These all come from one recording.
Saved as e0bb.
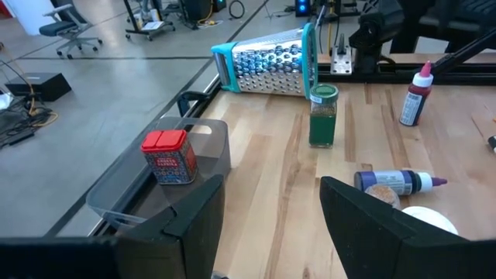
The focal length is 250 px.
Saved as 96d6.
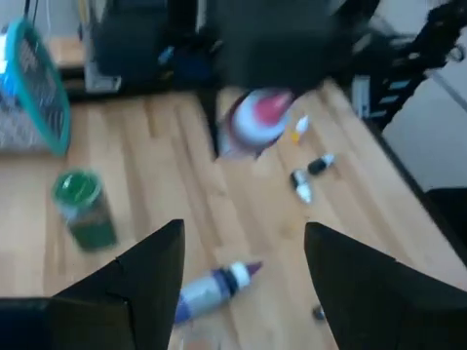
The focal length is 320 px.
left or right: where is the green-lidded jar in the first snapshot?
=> right
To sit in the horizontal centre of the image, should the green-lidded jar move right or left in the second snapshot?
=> right
